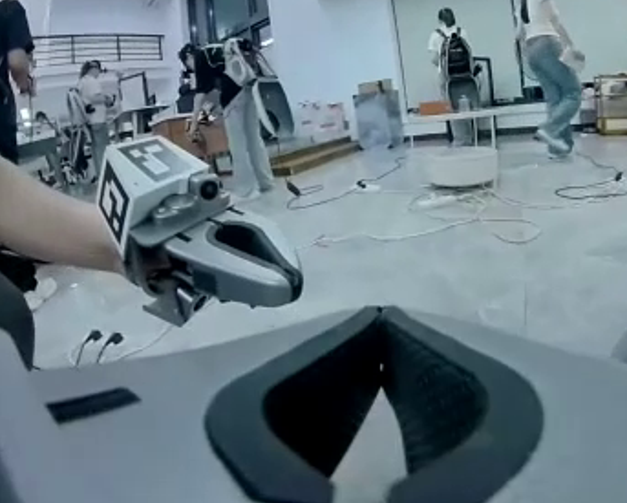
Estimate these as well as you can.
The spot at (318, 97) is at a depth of 431 centimeters.
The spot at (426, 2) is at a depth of 264 centimeters.
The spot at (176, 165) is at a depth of 24 centimeters.
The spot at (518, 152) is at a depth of 191 centimeters.
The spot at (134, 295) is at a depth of 112 centimeters.
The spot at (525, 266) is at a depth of 71 centimeters.
